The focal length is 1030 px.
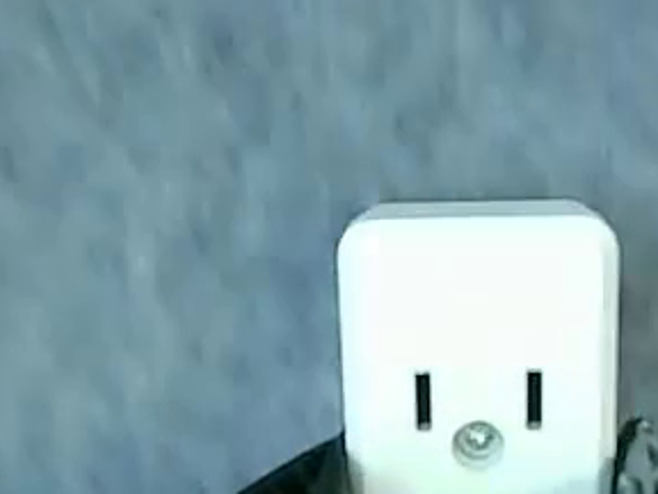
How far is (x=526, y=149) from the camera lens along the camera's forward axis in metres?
0.13

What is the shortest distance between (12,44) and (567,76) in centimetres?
7.0

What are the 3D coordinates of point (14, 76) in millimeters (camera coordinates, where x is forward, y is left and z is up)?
(138, 40, 21)

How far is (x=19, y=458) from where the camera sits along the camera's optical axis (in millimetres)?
159

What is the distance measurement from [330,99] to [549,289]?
0.124ft

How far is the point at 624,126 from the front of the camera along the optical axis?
0.432 ft

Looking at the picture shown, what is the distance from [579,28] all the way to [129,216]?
0.210ft

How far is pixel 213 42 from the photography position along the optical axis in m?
0.13

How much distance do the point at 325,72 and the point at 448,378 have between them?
4.2 cm

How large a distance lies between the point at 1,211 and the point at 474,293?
6.6 cm

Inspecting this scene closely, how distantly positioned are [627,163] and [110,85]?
0.221 feet

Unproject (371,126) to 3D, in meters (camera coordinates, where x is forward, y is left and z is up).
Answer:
(0.135, -0.006, 0.015)

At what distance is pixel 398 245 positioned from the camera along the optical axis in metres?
0.12

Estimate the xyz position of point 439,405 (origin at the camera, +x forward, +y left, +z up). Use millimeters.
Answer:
(126, -14, -20)

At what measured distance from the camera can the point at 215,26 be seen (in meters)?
0.13

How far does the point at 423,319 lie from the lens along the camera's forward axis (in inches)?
4.90

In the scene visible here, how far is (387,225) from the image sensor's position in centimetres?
12.4

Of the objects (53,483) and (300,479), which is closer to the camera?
(300,479)

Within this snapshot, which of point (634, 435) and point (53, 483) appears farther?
point (53, 483)

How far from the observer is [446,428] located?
126 mm
